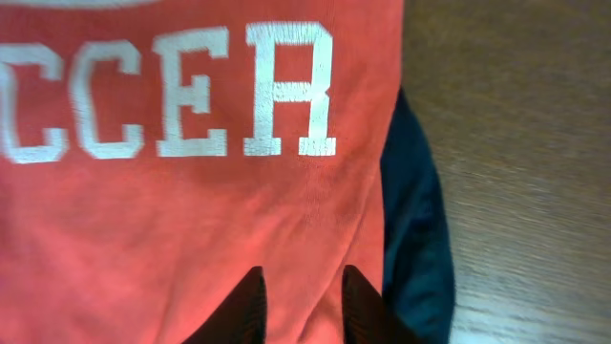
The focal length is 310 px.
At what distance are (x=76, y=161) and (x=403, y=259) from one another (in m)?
0.152

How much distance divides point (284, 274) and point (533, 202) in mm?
129

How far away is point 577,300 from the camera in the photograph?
0.525ft

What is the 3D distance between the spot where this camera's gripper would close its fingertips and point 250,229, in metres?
0.047

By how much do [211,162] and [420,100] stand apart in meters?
0.102

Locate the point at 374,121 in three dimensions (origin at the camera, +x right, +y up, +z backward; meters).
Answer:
(0.028, 0.021, -0.130)

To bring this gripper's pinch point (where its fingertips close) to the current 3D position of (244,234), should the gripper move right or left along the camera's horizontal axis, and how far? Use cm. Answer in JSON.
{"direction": "left", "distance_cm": 2.6}

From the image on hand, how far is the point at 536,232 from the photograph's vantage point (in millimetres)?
157

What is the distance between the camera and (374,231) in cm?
13.7

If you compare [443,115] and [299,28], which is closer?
[299,28]

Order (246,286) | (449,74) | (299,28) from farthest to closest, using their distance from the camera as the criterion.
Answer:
1. (449,74)
2. (299,28)
3. (246,286)

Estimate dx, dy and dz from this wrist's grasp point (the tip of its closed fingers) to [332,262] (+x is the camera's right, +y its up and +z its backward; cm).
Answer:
(1.2, -0.6, -4.1)

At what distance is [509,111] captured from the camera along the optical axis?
5.94 inches

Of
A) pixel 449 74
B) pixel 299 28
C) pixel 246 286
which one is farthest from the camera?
pixel 449 74

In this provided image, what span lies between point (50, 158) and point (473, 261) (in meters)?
0.206

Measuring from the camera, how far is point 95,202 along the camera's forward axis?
0.448 ft

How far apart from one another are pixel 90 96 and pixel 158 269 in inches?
3.20

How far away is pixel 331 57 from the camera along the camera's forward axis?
0.124 m

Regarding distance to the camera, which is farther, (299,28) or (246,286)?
(299,28)

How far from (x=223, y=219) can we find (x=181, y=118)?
0.046 meters

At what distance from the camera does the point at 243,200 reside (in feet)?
0.437

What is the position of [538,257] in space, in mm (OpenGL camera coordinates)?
(120, -44, -158)

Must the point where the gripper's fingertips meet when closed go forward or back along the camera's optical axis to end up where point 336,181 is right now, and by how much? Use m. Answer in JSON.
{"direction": "forward", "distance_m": 0.036}

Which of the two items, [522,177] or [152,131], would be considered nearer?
[152,131]

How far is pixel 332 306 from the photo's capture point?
138mm

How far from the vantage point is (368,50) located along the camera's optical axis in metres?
0.126

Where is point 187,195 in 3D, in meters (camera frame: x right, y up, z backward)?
(-0.052, -0.010, -0.134)
